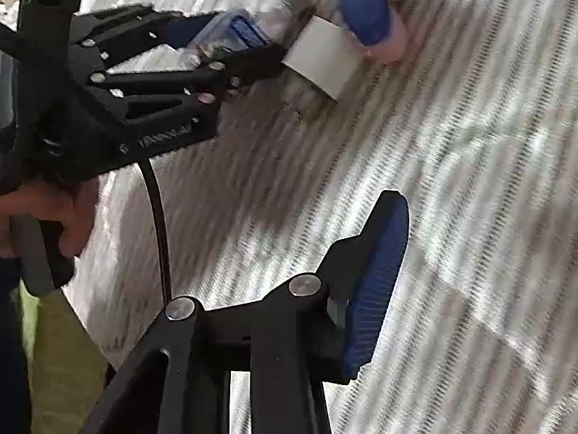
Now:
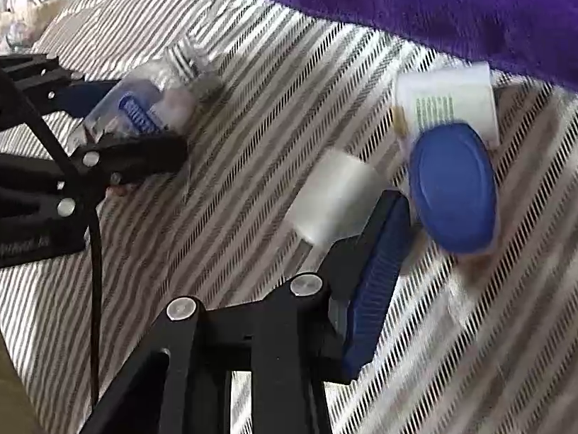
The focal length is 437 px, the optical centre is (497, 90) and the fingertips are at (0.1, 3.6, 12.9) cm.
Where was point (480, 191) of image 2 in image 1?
[378, 7]
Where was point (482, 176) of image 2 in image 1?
out of view
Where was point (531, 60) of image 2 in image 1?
out of view
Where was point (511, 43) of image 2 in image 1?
out of view
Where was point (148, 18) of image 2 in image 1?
out of view
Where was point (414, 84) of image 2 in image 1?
out of view
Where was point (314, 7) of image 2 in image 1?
out of view
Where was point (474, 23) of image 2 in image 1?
out of view
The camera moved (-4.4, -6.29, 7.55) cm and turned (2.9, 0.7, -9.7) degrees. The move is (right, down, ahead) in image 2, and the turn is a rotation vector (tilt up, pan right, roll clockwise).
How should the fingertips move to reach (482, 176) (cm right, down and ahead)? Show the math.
Match in image 1: out of view, so can't triangulate
Depth by eye ≈ 10.9 cm
Right of the camera = (x − centre x) × depth ÷ focal length = (482 − 497) × 10.9 ÷ 437 = -0.4 cm
Down from the camera = (y − centre y) × depth ÷ focal length = (176 − 90) × 10.9 ÷ 437 = 2.1 cm
From the fingertips = (right, down, depth) − fingertips = (-0.4, 2.1, 10.9) − (0.1, 3.6, 12.9) = (-0.5, -1.5, -2.0) cm
Between the fingers? no
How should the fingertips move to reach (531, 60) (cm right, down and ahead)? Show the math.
Match in image 1: out of view, so can't triangulate
Depth by eye ≈ 14.9 cm
Right of the camera = (x − centre x) × depth ÷ focal length = (531 − 497) × 14.9 ÷ 437 = 1.2 cm
Down from the camera = (y − centre y) × depth ÷ focal length = (60 − 90) × 14.9 ÷ 437 = -1.0 cm
From the fingertips = (right, down, depth) − fingertips = (1.2, -1.0, 14.9) − (0.1, 3.6, 12.9) = (1.1, -4.6, 2.0) cm
Between the fingers? no
